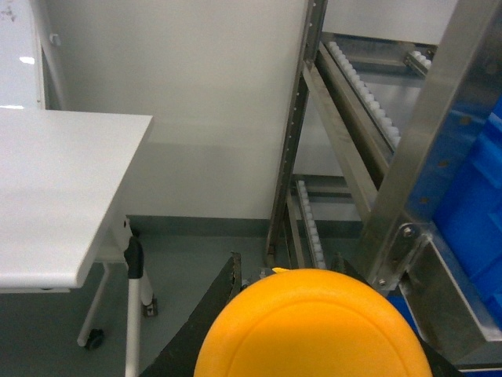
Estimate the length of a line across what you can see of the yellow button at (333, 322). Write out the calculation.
Physical size ≈ 4.2 cm
Edge pixels: (213, 322), (406, 322)
Size in pixels = 406 − 213 = 193 px
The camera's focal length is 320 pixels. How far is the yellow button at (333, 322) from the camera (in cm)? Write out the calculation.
Distance = focal length × physical size / size in pixels = 320 × 4.2 / 193 = 7.0 cm
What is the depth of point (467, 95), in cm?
29.4
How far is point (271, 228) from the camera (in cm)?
121.4
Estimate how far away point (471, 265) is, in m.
0.370
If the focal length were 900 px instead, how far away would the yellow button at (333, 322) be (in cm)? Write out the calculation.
Distance = focal length × physical size / size in pixels = 900 × 4.2 / 193 = 19.6 cm
